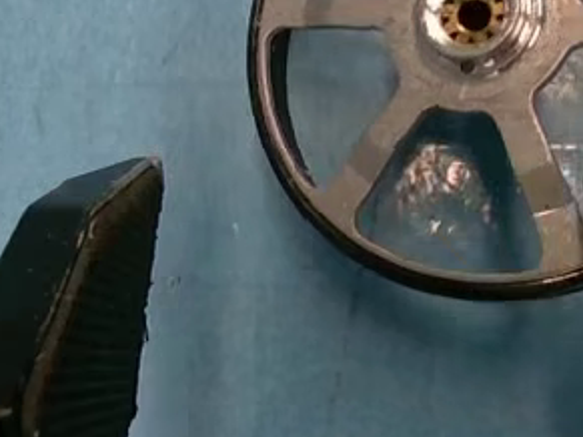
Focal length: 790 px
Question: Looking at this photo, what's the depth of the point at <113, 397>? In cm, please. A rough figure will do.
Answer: About 8 centimeters.

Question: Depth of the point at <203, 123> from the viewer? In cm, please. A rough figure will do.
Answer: About 16 centimeters.

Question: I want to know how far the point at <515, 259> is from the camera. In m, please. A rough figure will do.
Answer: About 0.14 meters.

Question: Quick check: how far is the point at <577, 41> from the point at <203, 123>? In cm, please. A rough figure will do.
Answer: About 7 centimeters.

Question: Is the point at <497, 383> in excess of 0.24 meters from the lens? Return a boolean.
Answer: False

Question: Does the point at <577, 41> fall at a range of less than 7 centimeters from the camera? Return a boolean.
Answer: False

